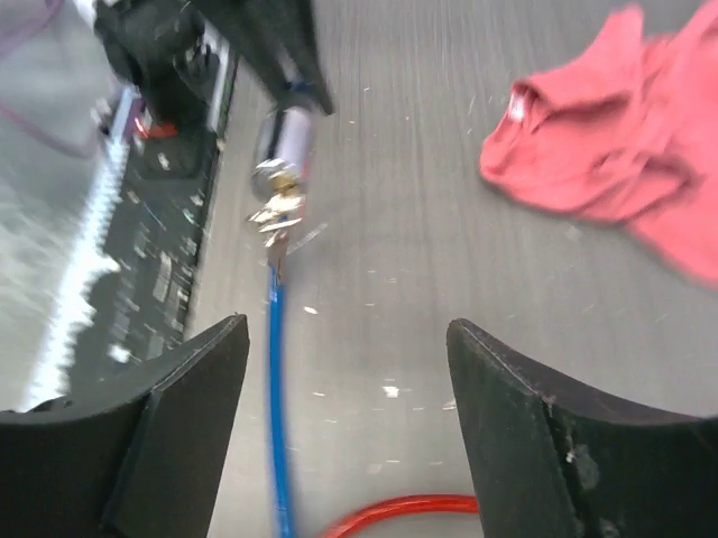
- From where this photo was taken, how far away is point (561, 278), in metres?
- Roughly 0.419 m.
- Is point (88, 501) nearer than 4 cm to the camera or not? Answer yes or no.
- No
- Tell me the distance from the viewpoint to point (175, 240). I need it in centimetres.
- Roughly 46.5 cm.
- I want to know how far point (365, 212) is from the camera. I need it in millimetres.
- That's 465 mm.
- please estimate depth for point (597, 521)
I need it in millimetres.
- Its depth is about 65 mm.
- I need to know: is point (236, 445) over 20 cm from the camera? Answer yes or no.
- Yes
